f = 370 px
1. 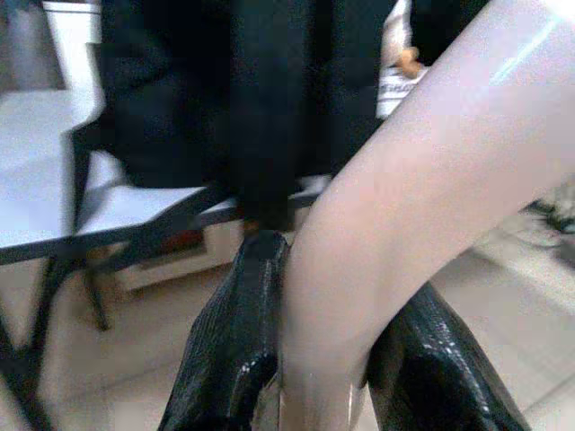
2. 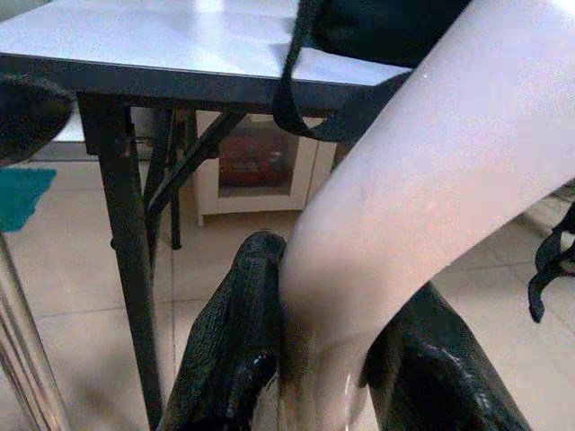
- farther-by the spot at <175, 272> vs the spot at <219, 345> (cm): 86.1
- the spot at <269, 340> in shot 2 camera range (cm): 5.6
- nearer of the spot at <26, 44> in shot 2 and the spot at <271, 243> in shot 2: spot at <271, 243> in shot 2
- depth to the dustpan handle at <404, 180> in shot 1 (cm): 5.5
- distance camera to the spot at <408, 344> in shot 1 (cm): 5.7
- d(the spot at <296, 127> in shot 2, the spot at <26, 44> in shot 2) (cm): 16.2
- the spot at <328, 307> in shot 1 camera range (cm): 6.2
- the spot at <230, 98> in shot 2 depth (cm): 22.2
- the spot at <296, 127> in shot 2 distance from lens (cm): 21.8
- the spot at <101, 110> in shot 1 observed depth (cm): 35.4
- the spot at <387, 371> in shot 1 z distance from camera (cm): 6.2
